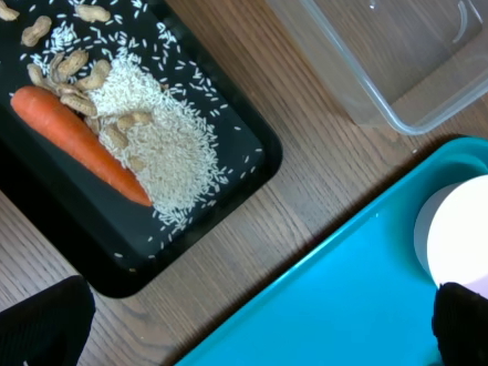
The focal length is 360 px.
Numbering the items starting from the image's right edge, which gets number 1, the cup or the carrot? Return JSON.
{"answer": "the cup"}
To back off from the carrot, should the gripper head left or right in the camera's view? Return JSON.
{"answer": "right"}
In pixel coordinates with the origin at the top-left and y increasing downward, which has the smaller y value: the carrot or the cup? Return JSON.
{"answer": "the carrot"}
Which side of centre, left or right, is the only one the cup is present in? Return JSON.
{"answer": "right"}
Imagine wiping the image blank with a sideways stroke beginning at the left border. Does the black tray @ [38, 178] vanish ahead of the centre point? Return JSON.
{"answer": "yes"}
